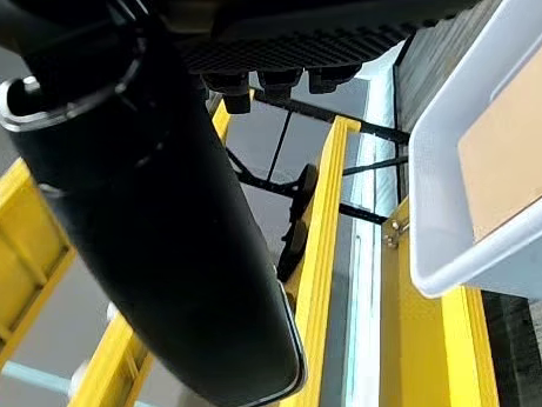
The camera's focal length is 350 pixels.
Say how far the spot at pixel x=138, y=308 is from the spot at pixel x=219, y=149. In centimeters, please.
3.2 centimetres
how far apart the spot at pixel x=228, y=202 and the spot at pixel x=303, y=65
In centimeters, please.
3.3 centimetres
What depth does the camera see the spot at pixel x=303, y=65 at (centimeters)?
7.3 centimetres
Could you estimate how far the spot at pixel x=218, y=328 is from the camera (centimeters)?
6.7 centimetres
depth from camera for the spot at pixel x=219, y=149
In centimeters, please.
6.2 centimetres
